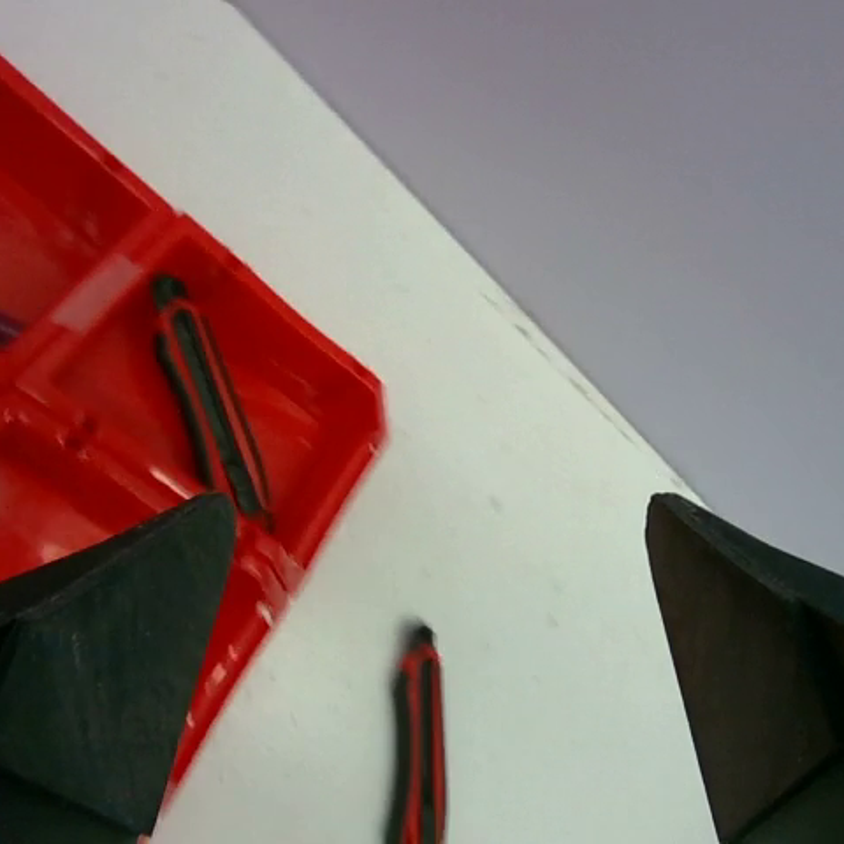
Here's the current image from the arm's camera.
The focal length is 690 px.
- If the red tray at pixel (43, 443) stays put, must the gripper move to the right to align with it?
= no
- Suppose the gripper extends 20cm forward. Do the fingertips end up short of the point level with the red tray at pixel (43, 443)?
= no
